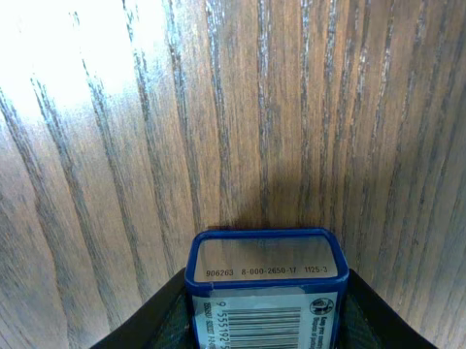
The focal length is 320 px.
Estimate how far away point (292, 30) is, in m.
0.069
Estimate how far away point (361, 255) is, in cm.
10.0
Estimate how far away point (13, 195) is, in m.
0.086
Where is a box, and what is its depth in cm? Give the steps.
Position in the image: (267, 275)
Edges: (187, 288), (345, 288)
Size in the image = 345 − 187 = 158 px
Real size ≈ 3.7 cm
Depth = focal length × real size ÷ size in the image = 320 × 3.7 ÷ 158 = 7.5 cm
